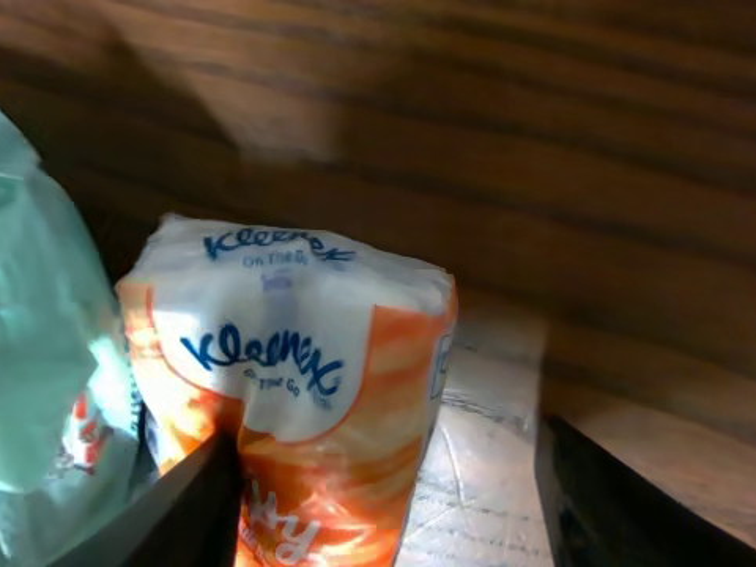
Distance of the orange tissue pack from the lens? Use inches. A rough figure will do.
3

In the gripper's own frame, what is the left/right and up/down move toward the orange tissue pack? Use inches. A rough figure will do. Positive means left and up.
0, 1

